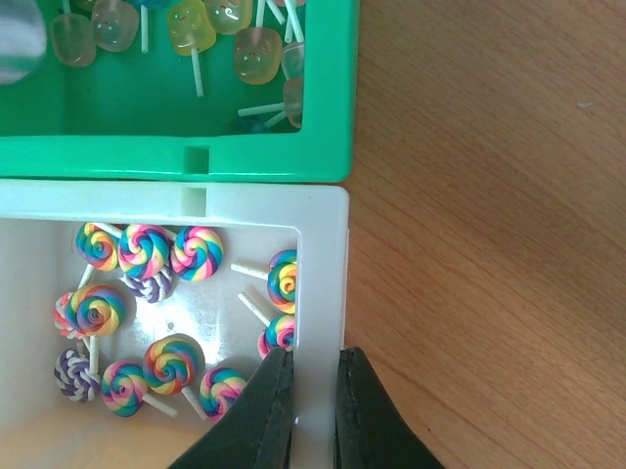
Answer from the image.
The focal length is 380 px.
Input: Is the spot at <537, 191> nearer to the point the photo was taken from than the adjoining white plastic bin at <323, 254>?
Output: no
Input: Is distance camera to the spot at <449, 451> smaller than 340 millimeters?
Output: yes
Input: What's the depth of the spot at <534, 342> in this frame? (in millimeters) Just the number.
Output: 144
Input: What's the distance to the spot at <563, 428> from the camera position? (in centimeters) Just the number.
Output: 14.2
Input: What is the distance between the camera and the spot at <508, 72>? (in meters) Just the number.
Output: 0.143
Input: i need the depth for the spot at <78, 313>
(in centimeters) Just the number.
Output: 17.7
